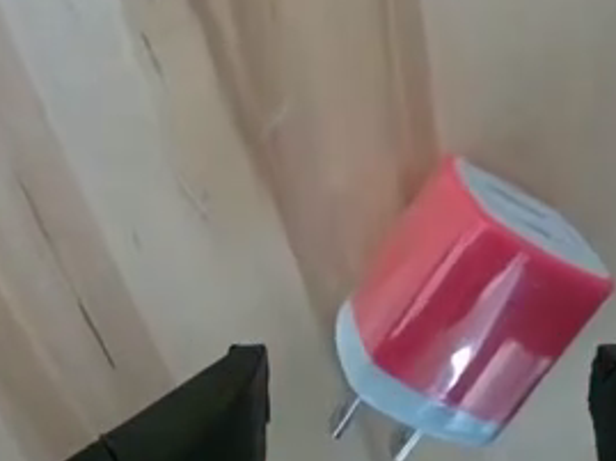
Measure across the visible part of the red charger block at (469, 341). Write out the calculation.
Physical size: about 3.3 cm
Edge pixels: (367, 267), (534, 388)
Size in pixels = sqrt((534 - 367)^2 + (388 - 267)^2) = 206 px
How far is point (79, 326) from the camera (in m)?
0.136
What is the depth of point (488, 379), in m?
0.113
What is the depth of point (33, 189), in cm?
12.3
